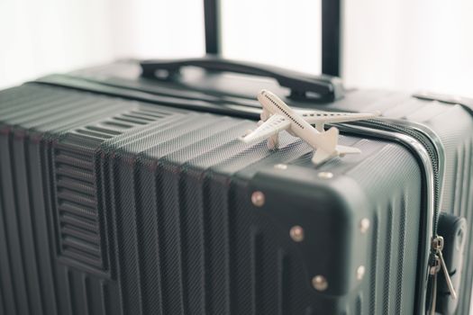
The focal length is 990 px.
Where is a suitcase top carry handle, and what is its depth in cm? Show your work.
Location: (281, 76)
Edge pixels: (142, 61), (342, 88)
Apparent span = sqrt((342 - 142)**2 + (88 - 61)**2) = 202 px
True span ~ 14.0 cm
Depth = focal length * true span / apparent span = 990 * 14.0 / 202 = 68.6 cm
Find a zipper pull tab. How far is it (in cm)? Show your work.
Location: (438, 252)
Edge pixels: (435, 238), (454, 299)
Apparent span = sqrt((454 - 435)**2 + (299 - 238)**2) = 64 px
True span ~ 3.9 cm
Depth = focal length * true span / apparent span = 990 * 3.9 / 64 = 60.3 cm
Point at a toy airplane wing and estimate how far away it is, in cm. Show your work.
Location: (332, 118)
Edge pixels: (304, 118), (378, 115)
Apparent span = sqrt((378 - 304)**2 + (118 - 115)**2) = 74 px
True span ~ 4.4 cm
Depth = focal length * true span / apparent span = 990 * 4.4 / 74 = 58.9 cm
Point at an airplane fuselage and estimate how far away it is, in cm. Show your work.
Location: (293, 119)
Edge pixels: (260, 94), (322, 146)
Apparent span = sqrt((322 - 260)**2 + (146 - 94)**2) = 81 px
True span ~ 4.7 cm
Depth = focal length * true span / apparent span = 990 * 4.7 / 81 = 57.4 cm
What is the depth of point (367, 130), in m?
0.599
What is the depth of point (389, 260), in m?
0.560
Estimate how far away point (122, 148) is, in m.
0.591
